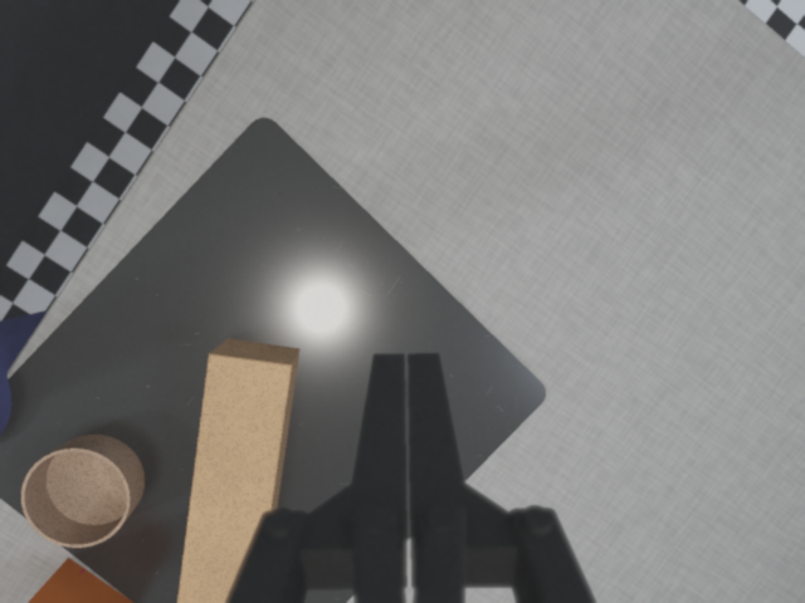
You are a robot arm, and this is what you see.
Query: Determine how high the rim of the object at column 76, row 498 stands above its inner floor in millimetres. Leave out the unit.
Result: 26
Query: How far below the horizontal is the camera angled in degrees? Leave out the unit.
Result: 82
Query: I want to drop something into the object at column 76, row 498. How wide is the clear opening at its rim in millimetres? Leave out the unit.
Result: 68
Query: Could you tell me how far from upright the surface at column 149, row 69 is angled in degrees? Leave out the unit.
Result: 90
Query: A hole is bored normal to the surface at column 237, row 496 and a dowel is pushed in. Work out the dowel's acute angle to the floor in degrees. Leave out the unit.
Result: 90
